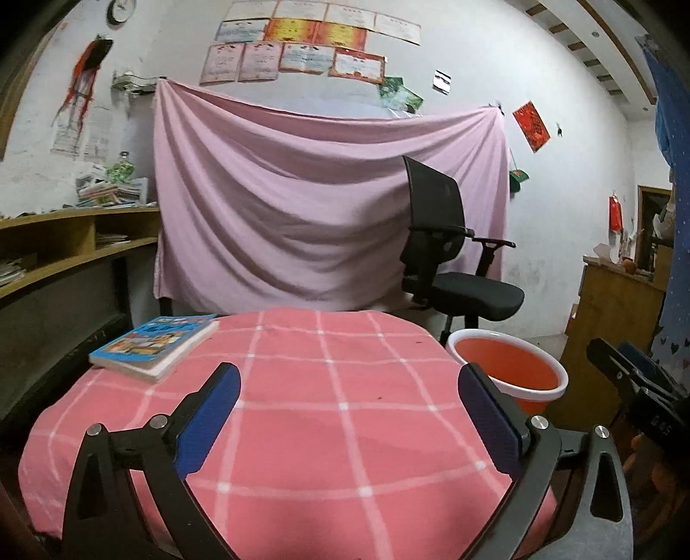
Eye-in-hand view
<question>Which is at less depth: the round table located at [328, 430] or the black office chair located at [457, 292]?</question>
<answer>The round table is nearer.</answer>
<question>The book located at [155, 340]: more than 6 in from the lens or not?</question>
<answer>yes</answer>
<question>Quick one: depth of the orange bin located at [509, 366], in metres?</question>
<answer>Roughly 0.526 m from the viewpoint.</answer>
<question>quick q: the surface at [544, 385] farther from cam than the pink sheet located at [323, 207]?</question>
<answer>no</answer>
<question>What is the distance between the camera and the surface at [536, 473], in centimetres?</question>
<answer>Roughly 4.1 cm.</answer>
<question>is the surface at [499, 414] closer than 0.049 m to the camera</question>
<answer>no</answer>
